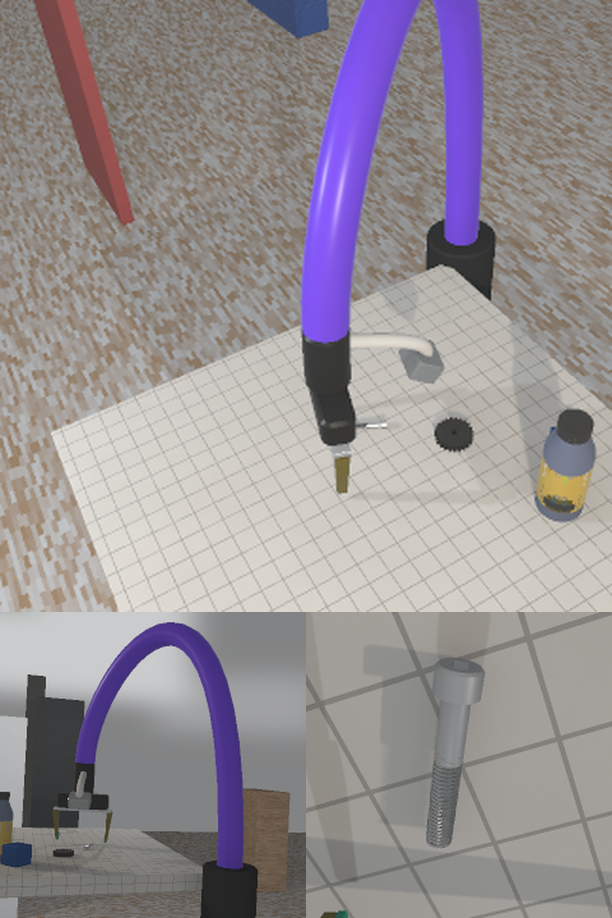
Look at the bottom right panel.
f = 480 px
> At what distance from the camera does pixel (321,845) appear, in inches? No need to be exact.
approx. 5 inches
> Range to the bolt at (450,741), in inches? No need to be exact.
approx. 4 inches
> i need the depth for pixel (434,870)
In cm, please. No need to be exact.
approx. 12 centimeters
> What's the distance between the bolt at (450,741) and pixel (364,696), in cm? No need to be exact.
approx. 2 centimeters
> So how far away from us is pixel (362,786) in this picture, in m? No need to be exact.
approx. 0.11 meters
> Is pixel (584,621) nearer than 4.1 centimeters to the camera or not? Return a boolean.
false
